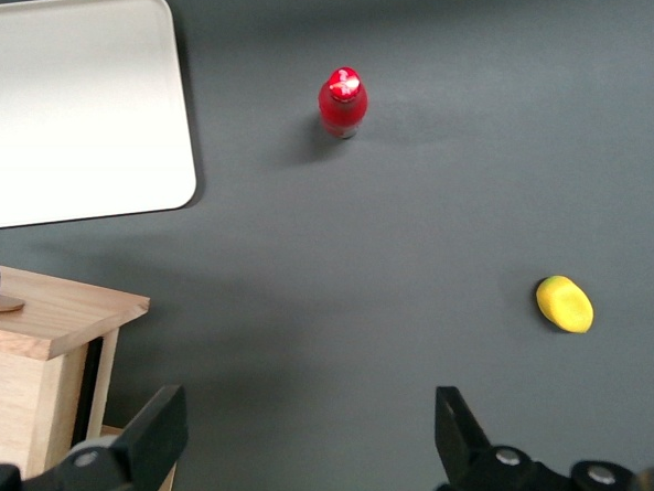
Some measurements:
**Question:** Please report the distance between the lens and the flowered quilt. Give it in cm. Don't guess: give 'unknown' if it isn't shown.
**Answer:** unknown

**Question:** I need to know which is nearer the camera, pixel 278,131 or the bottle. Don't guess: give 'unknown' if it isn't shown.
**Answer:** the bottle

